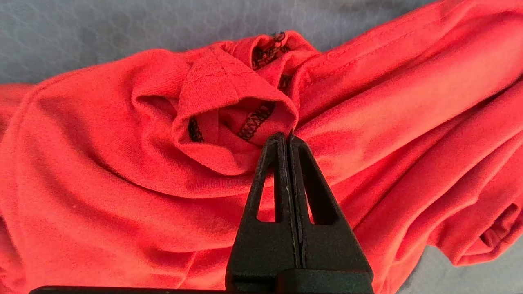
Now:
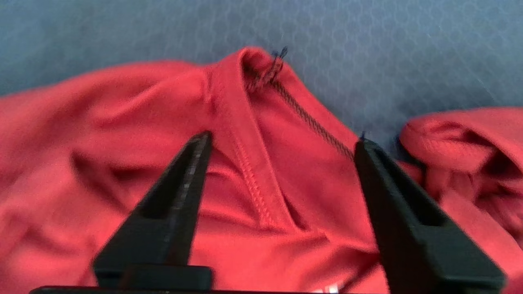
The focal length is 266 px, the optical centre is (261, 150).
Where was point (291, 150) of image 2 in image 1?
hidden
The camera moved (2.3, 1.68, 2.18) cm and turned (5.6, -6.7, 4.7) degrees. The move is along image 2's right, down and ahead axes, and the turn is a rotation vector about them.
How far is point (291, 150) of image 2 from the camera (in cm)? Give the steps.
Same point in image 1: hidden, so can't triangulate
Estimated depth ≈ 13.5 cm
